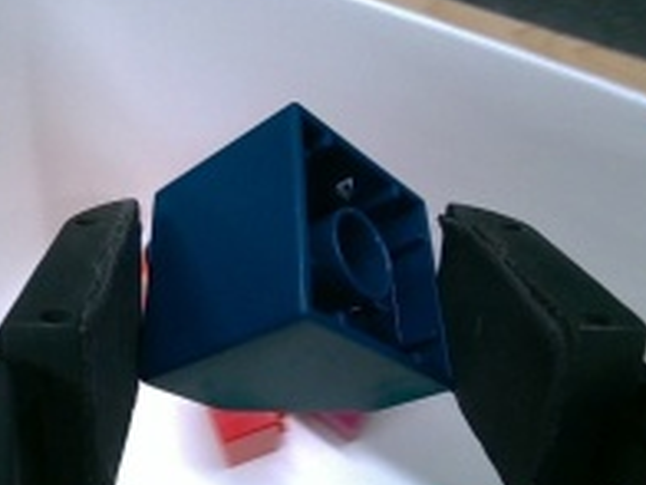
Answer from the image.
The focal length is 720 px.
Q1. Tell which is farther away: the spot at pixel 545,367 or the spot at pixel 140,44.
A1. the spot at pixel 140,44

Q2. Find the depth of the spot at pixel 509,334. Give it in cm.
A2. about 8.8 centimetres

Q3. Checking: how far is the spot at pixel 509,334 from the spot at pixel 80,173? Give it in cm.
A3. about 22.0 centimetres

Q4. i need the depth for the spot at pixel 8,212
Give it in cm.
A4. about 25.5 centimetres

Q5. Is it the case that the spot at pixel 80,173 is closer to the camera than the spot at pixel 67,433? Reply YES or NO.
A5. NO

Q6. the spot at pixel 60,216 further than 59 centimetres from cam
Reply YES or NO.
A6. NO

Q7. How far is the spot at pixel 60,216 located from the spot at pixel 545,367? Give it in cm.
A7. about 24.1 centimetres

